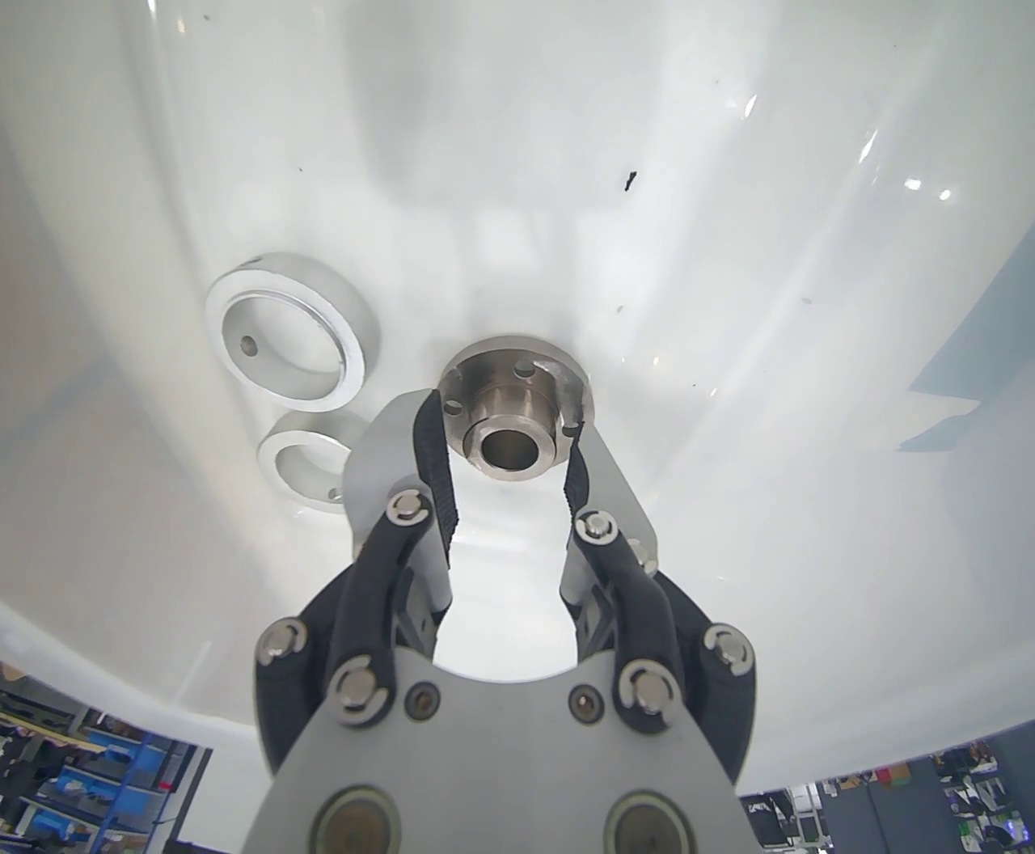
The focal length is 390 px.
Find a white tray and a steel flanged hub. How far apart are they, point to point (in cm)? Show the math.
White tray: pixel (728, 241), depth ≈ 10.0 cm
Steel flanged hub: pixel (511, 420), depth ≈ 12.1 cm
Difference in the image plane ≈ 7.4 cm
Depth difference = 12.1 - 10.0 = 2.1 cm
Distance = √(difference in the image plane² + depth difference²) = √(7.4² + 2.1²) = 7.7 cm
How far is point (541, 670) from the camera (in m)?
0.350
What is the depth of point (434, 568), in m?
0.088
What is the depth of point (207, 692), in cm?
13.6
